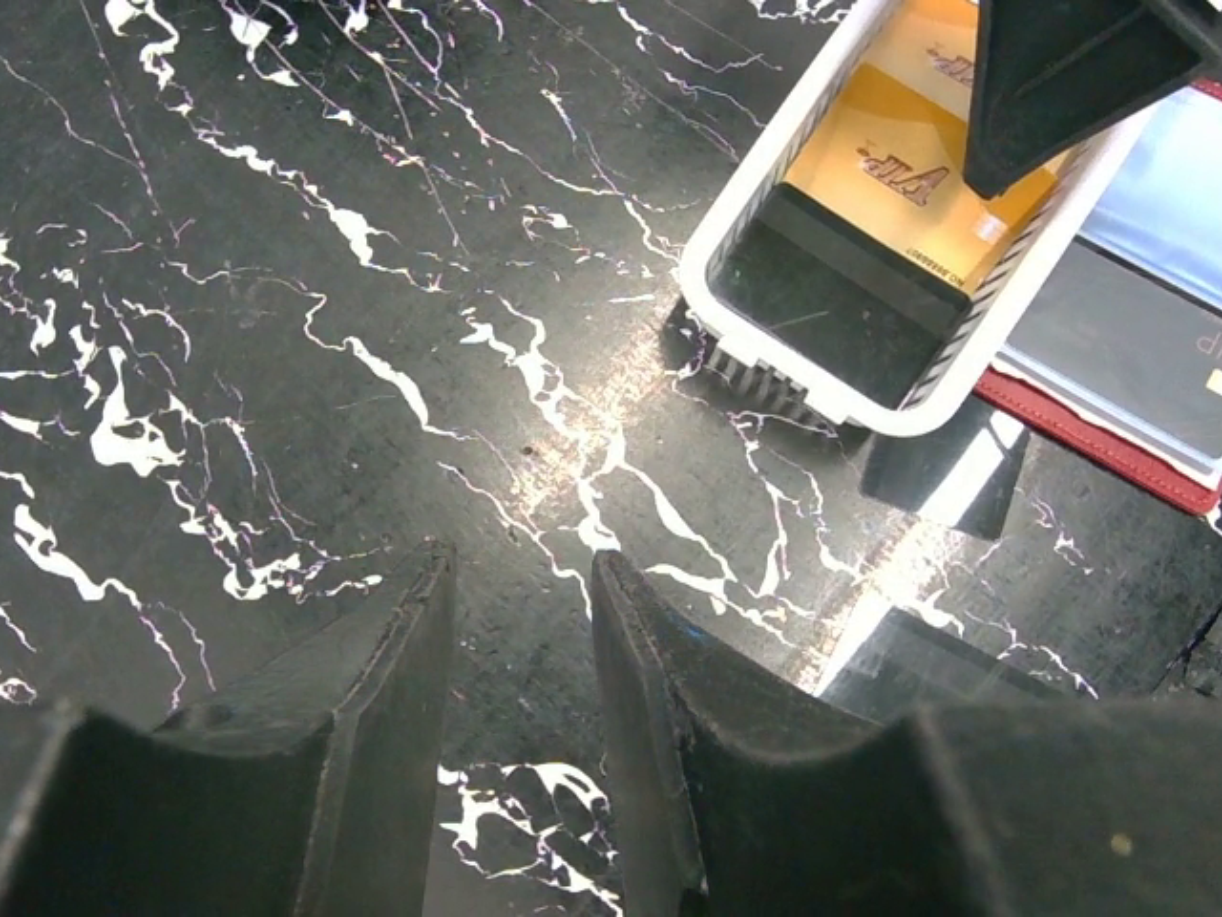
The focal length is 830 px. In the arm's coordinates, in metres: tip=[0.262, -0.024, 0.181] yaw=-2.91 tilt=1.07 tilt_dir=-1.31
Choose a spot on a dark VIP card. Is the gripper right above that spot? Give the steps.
Dark VIP card: at (1167, 358)
Going straight down, the gripper lands at: (546, 598)
Offset right in the picture ~ 0.230 m
Offset up in the picture ~ 0.087 m
Picture right, in the arm's axes = (cos(yaw), sin(yaw)) = (cos(-2.91), sin(-2.91)) = (-0.973, -0.230)
Picture up, in the arm's axes = (-sin(yaw), cos(yaw)) = (0.230, -0.973)
Move = offset right * picture right + offset up * picture up = 0.230 * (-0.973, -0.230) + 0.087 * (0.230, -0.973) = (-0.204, -0.138) m
Goal = tip + move = (0.262, -0.024) + (-0.204, -0.138) = (0.058, -0.162) m
Distance to move = sqrt((-0.204)**2 + (-0.138)**2) = 0.246 m
Lined up (within 0.02 m)? 0.246 >= 0.02, so no
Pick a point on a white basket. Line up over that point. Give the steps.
White basket: at (1003, 295)
Going straight down, the gripper lands at: (546, 598)
Offset right in the picture ~ 0.157 m
Offset up in the picture ~ 0.101 m
Picture right, in the arm's axes = (cos(yaw), sin(yaw)) = (cos(-2.91), sin(-2.91)) = (-0.973, -0.230)
Picture up, in the arm's axes = (-sin(yaw), cos(yaw)) = (0.230, -0.973)
Move = offset right * picture right + offset up * picture up = 0.157 * (-0.973, -0.230) + 0.101 * (0.230, -0.973) = (-0.130, -0.134) m
Goal = tip + move = (0.262, -0.024) + (-0.130, -0.134) = (0.132, -0.158) m
Distance to move = sqrt((-0.130)**2 + (-0.134)**2) = 0.187 m
Lined up already (within 0.02 m)? 0.187 >= 0.02, so no
